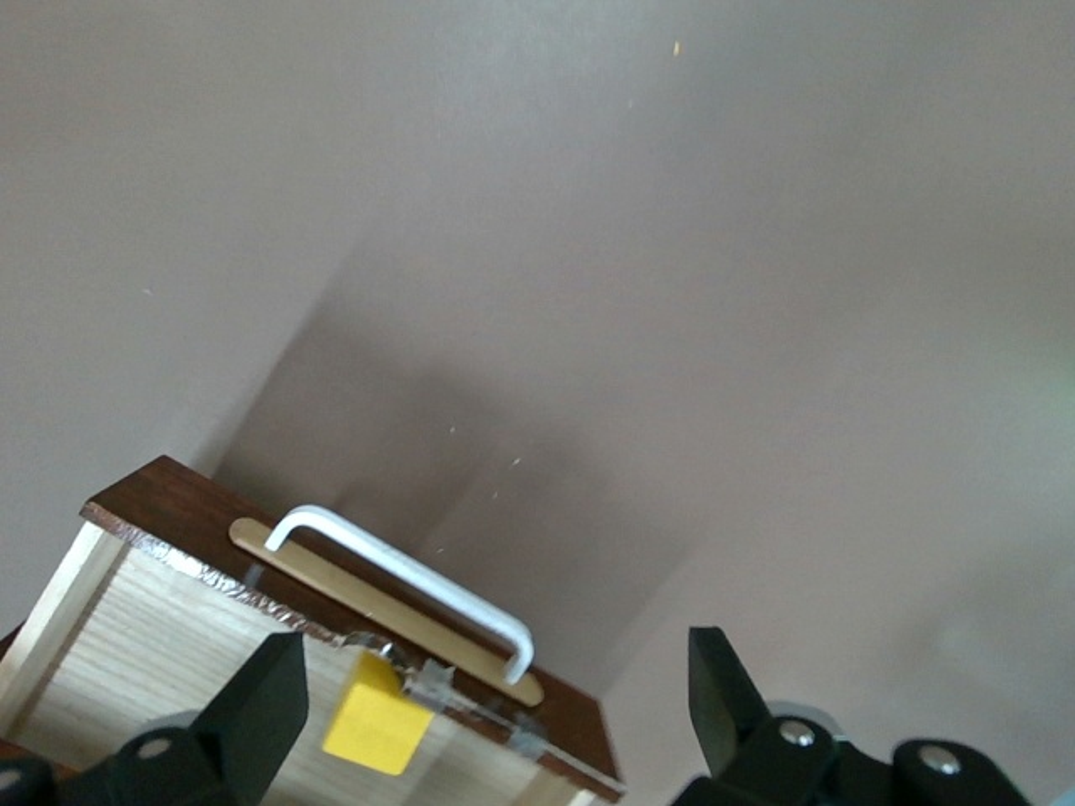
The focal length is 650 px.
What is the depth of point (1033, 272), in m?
0.492
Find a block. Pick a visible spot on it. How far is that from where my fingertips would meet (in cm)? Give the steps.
Where the fingertips would meet: at (498, 642), depth: about 16.4 cm
Block: at (377, 724), depth: about 36.3 cm
Forward = object depth - fingertip depth = 36.3 - 16.4 = 19.9 cm
Right of the fingertips: about -8.2 cm
Down from the fingertips: about 11.9 cm
Straight-line distance = sqrt(forward^2 + right^2 + down^2) = sqrt(19.9^2 + (-8.2)^2 + 11.9^2) = 24.6 cm
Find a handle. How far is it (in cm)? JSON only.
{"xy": [410, 571], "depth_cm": 36.4}
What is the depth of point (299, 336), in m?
0.471
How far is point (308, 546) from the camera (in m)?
0.388
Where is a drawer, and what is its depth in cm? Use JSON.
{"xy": [170, 647], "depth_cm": 39.5}
